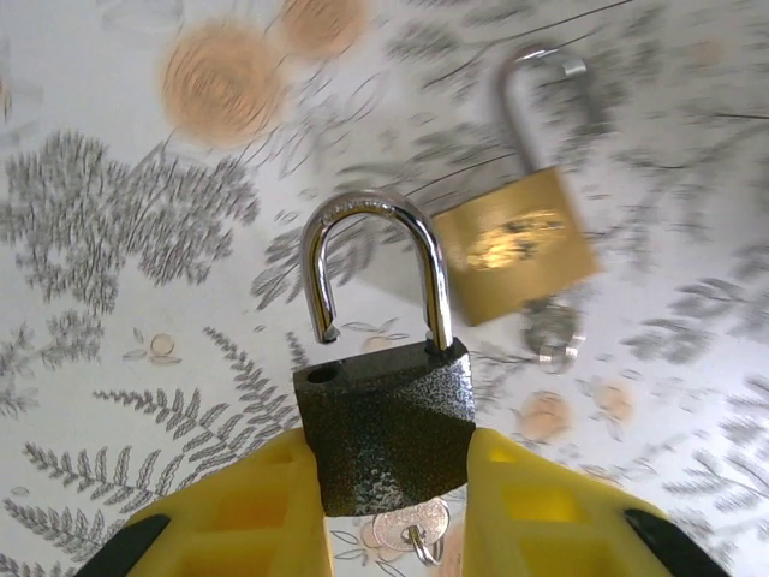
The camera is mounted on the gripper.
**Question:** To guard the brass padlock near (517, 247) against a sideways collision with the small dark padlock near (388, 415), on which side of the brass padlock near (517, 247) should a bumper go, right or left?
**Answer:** left

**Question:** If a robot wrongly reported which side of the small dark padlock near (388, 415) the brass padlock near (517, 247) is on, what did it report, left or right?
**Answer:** left

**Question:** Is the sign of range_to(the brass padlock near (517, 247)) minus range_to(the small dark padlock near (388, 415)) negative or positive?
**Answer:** positive

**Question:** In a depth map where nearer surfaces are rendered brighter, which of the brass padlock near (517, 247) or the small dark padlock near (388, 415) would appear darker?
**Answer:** the brass padlock

